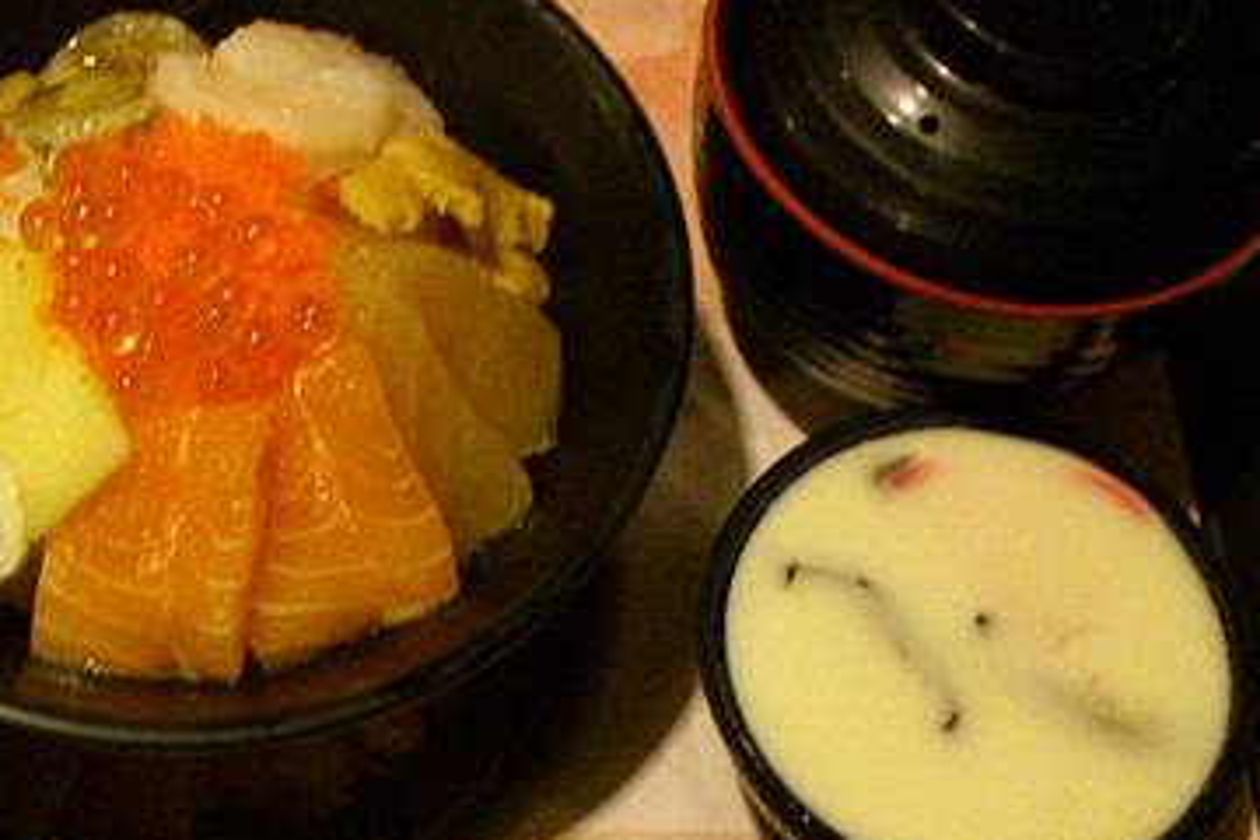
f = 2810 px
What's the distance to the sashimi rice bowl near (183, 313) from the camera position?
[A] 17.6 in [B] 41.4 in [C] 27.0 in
[A] 17.6 in
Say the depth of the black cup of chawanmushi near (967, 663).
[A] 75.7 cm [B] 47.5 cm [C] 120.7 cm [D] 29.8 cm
[B] 47.5 cm
